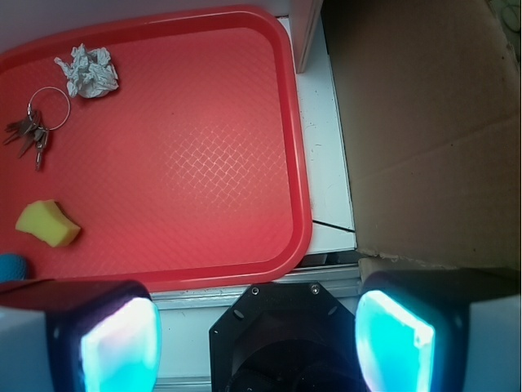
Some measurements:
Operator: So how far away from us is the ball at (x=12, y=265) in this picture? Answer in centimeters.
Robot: 29.6 centimeters.
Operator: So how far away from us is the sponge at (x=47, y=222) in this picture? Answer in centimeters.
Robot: 28.3 centimeters.
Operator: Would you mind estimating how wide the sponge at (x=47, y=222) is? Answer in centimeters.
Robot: 4.4 centimeters.
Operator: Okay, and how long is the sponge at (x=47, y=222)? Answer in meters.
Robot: 0.063 meters.
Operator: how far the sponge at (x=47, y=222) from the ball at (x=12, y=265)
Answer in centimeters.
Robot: 8.1 centimeters.
